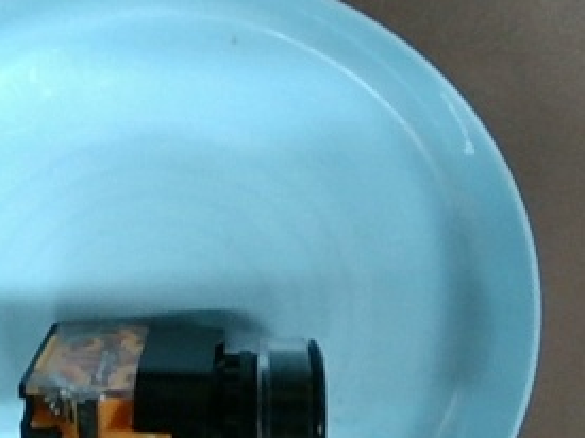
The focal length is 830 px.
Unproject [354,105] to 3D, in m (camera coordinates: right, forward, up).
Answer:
(0.014, 0.195, 0.027)

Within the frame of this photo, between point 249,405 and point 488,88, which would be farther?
point 488,88

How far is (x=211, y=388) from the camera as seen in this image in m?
0.183

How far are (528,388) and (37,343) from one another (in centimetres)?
12.3

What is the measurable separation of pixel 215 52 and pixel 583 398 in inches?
5.65

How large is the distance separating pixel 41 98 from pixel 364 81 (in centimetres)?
7.5

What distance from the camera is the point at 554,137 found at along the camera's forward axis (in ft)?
0.709

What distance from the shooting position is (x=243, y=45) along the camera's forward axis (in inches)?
7.36

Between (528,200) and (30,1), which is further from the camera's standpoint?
(528,200)

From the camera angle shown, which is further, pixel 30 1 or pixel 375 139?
pixel 375 139

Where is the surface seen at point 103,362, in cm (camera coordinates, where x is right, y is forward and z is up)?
(-4.3, 18.6, -3.2)

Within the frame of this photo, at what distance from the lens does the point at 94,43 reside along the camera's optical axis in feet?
0.592

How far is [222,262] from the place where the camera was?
206mm

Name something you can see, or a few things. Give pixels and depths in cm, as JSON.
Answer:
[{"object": "orange switch", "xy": [171, 417], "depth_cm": 17.7}]

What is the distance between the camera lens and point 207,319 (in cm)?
21.1

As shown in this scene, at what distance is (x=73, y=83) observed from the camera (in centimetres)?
18.3

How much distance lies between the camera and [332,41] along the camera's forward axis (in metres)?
0.185

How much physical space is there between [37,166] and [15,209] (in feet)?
0.039
